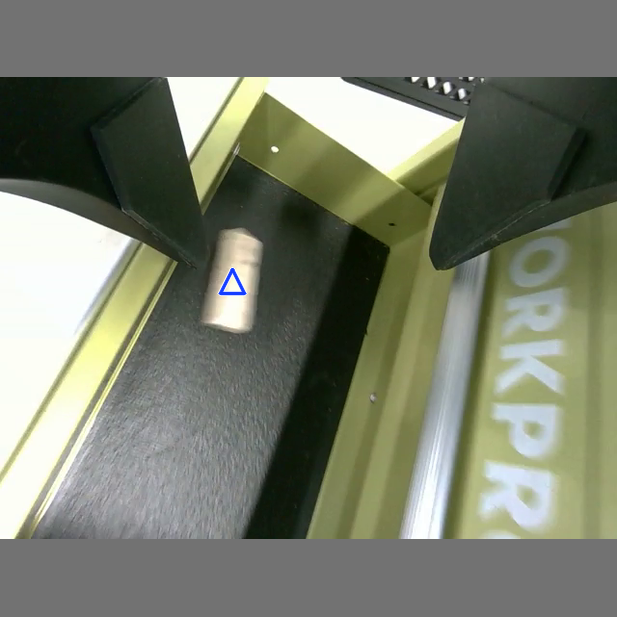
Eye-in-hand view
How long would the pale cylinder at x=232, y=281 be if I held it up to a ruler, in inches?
2.6 inches

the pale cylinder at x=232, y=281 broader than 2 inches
No

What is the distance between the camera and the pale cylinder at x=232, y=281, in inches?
8.9 inches

